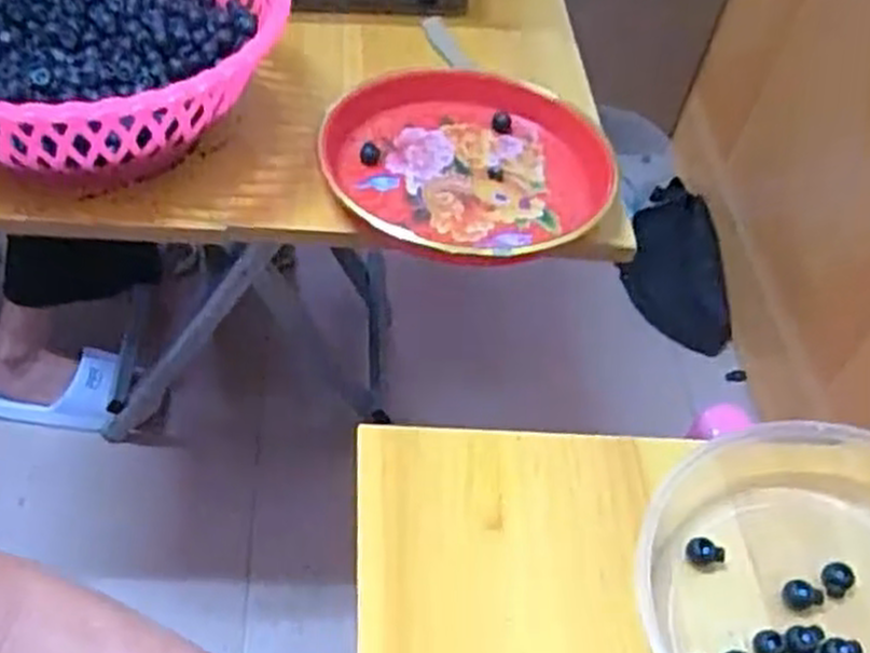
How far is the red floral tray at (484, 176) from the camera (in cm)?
64.4
